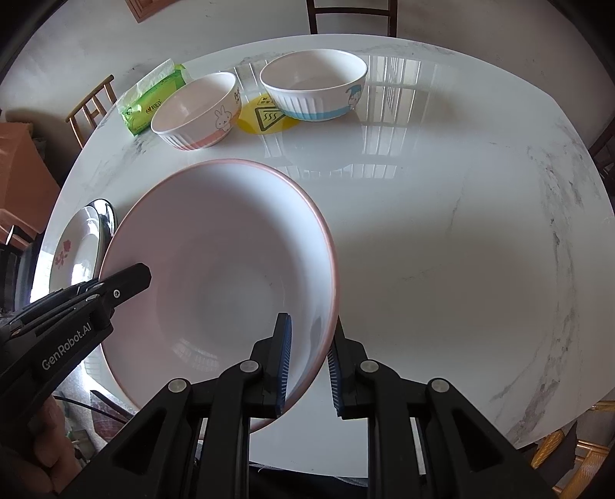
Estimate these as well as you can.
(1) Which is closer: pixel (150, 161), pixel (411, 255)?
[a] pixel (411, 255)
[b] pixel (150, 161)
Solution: a
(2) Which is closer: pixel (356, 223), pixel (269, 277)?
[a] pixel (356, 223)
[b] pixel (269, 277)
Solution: b
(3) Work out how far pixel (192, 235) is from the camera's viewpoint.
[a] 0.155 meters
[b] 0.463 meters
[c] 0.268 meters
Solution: a
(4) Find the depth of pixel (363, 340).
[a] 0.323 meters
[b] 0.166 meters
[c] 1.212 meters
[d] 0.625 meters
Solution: b
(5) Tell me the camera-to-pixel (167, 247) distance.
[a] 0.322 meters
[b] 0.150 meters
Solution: b
